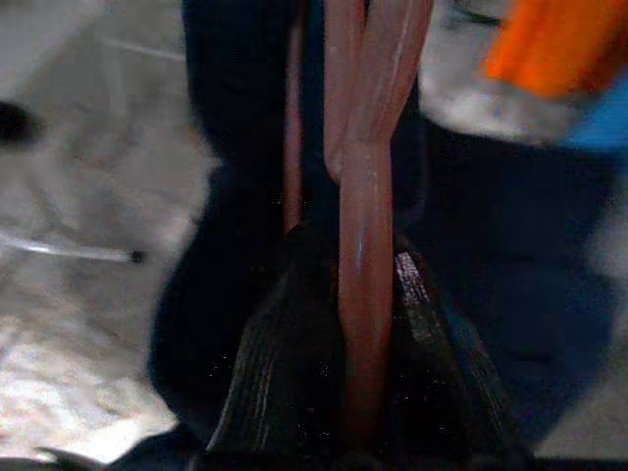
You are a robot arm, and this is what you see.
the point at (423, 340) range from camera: 5.9 cm
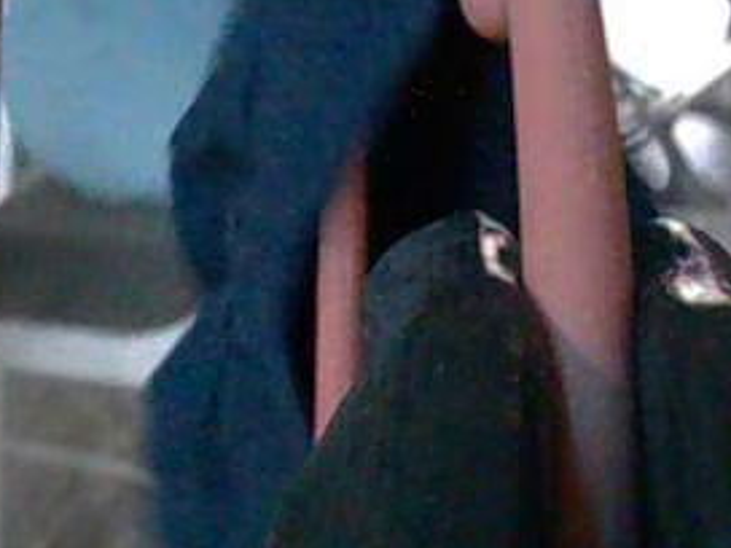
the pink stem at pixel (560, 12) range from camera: 8.9 cm
